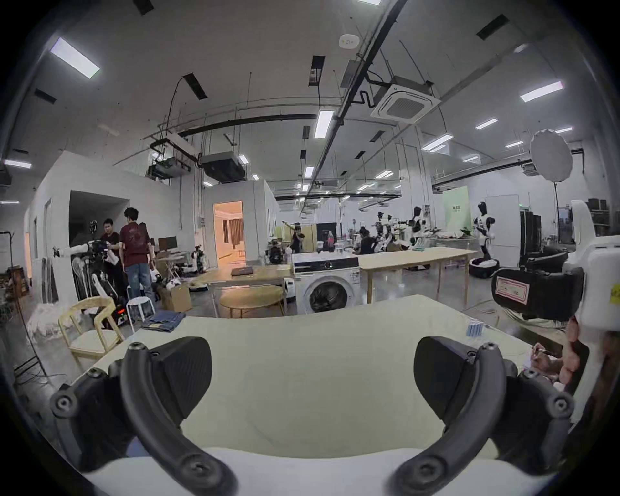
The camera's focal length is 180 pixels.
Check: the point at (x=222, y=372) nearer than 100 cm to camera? yes
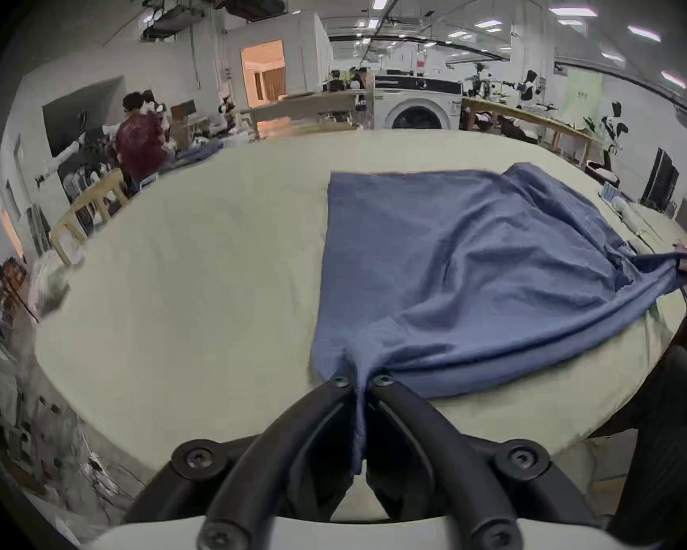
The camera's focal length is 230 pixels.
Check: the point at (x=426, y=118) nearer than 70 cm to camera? no
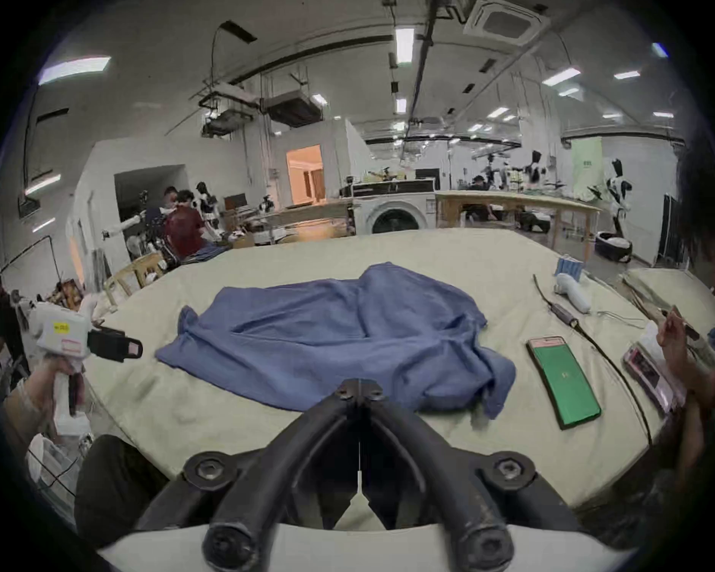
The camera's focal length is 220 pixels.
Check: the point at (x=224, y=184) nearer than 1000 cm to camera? yes
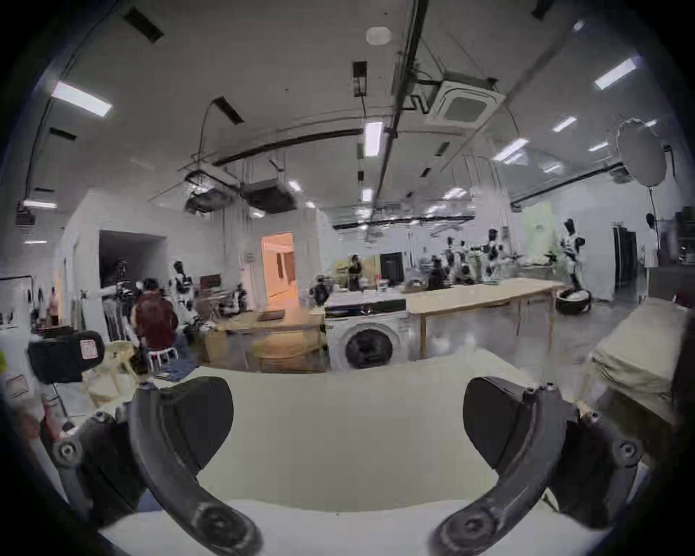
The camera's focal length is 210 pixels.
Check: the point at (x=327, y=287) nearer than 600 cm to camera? yes
